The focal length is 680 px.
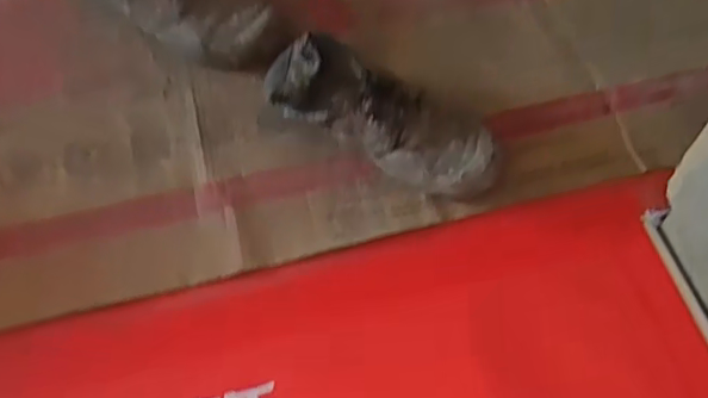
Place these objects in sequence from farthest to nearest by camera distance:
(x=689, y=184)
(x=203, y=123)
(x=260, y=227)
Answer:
(x=203, y=123) → (x=260, y=227) → (x=689, y=184)

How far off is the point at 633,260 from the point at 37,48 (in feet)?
2.226

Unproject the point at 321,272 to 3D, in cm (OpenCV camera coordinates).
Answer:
(-3.0, 6.7, 62.6)

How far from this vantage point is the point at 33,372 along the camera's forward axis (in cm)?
60.4

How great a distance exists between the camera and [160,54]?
0.766 meters

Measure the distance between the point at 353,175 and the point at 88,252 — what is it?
0.880 ft

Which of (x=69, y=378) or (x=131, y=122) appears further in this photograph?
(x=131, y=122)

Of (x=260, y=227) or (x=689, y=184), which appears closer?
(x=689, y=184)

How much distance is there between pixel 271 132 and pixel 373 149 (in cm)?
13.4

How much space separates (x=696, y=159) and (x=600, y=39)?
25.1 centimetres

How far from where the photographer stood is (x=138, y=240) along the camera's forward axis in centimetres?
65.9

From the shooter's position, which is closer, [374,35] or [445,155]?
[445,155]

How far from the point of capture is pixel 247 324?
0.610m

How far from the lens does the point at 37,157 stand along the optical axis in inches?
27.74

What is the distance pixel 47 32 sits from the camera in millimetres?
786

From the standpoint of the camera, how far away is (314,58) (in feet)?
2.319

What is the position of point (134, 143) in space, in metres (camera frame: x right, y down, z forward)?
(-0.231, -0.058, 0.715)

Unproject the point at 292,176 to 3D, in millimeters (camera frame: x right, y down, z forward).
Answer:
(-63, -22, 694)

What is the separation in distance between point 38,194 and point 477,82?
0.476 metres

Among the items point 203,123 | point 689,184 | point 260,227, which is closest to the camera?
point 689,184

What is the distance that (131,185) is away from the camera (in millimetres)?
690

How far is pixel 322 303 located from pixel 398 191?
0.470 ft

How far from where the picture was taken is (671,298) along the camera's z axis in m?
0.630
